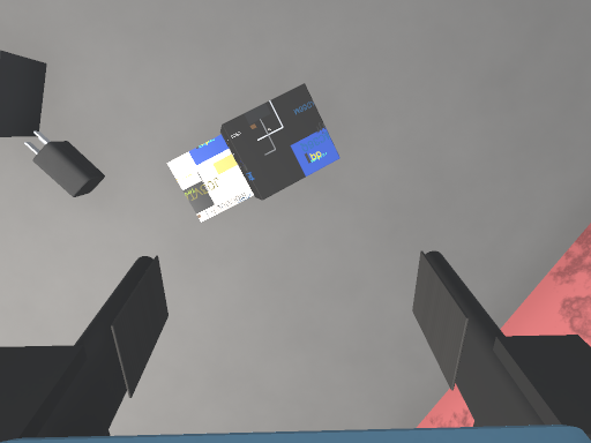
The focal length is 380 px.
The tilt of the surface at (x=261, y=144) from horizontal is 14°.
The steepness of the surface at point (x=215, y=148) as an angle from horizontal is 0°.
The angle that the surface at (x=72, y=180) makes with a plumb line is 90°.
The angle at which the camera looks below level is 77°.
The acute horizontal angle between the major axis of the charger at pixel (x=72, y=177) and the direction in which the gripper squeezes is 47°.
